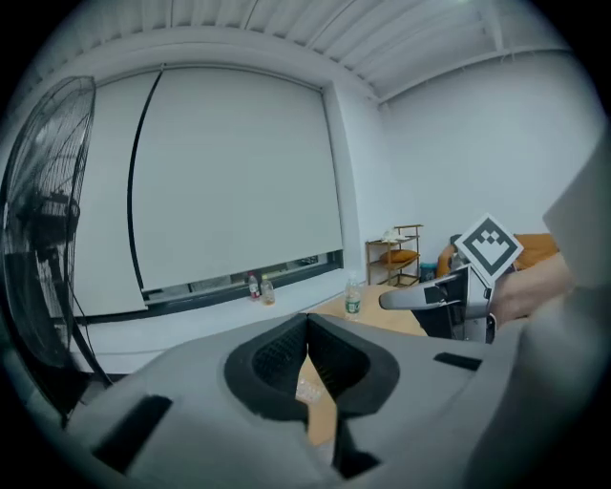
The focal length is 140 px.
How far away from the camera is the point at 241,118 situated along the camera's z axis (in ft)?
2.897

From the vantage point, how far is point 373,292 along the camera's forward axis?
82.2 centimetres

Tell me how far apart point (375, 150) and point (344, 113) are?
570mm

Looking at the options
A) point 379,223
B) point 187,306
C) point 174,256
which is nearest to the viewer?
point 174,256

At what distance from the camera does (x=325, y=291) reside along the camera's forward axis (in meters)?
1.123

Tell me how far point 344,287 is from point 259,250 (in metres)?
0.746

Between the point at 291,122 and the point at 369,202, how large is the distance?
1.096 metres

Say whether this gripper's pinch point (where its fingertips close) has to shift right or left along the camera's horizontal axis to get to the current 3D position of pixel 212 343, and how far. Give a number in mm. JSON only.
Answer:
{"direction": "left", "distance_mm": 60}

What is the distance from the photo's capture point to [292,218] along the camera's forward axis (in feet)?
3.844

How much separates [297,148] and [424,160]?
1624 millimetres

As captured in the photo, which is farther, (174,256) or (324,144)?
(324,144)

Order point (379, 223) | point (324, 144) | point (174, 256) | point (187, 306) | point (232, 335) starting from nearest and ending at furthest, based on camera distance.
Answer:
point (232, 335) → point (174, 256) → point (187, 306) → point (324, 144) → point (379, 223)

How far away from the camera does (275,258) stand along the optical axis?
111.1cm

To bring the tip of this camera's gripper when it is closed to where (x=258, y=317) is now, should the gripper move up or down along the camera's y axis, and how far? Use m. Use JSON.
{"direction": "down", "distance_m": 0.415}

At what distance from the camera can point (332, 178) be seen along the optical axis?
1.384 m

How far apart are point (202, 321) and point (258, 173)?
1123 mm

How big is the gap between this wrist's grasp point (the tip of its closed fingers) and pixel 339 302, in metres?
0.749

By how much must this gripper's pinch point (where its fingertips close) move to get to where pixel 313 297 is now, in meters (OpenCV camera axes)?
(0.050, 0.348, 0.942)

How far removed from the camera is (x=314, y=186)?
4.172 ft

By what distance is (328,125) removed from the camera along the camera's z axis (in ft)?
4.340

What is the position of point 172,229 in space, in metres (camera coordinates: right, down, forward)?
(-0.855, -0.095, 0.727)

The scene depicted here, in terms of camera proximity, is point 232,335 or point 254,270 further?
point 254,270

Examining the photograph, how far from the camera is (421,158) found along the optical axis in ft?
4.607

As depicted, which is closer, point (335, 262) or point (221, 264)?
point (221, 264)

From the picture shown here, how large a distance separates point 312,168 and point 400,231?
140.2cm

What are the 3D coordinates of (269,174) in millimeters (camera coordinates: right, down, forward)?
(-284, -552, 1050)

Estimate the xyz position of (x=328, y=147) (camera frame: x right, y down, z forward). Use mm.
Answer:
(242, -1025, 1347)
